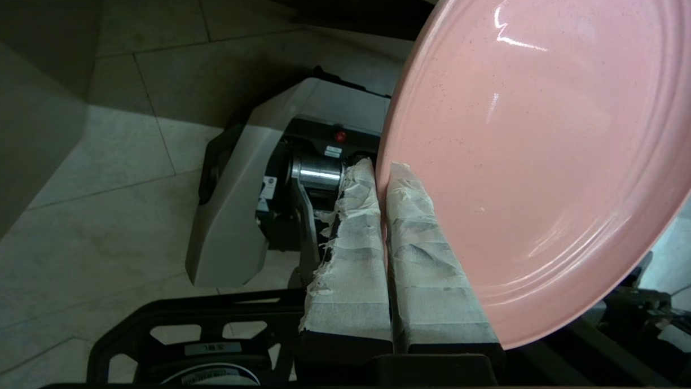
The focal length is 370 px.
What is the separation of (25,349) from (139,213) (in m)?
0.535

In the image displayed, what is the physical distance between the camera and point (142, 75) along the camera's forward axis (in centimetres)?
89.0

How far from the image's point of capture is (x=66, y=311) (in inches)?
41.64

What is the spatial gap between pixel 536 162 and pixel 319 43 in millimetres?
941

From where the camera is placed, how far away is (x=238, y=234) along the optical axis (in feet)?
2.942

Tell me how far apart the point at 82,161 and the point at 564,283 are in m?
1.071

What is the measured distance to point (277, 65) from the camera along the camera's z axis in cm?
99.9

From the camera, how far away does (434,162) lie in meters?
0.155

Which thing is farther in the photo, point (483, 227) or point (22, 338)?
point (22, 338)

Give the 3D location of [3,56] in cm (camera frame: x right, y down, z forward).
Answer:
(-35.5, -14.3, 37.8)

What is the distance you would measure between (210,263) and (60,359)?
2.199 ft

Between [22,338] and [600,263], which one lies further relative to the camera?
[22,338]

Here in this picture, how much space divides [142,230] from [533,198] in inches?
43.30

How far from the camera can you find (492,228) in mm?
183

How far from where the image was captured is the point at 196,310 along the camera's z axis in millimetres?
266

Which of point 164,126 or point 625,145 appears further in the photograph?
point 164,126

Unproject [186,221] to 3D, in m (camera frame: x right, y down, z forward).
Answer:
(-0.473, 0.079, 1.081)

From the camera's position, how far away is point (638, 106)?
18.4 cm

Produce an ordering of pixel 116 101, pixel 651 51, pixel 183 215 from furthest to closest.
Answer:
pixel 183 215 → pixel 116 101 → pixel 651 51

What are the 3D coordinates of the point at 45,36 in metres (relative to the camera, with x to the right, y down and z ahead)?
(-0.388, -0.205, 0.470)

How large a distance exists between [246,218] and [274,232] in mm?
141

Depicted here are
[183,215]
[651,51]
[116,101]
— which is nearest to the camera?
[651,51]

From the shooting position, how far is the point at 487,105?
0.158 meters
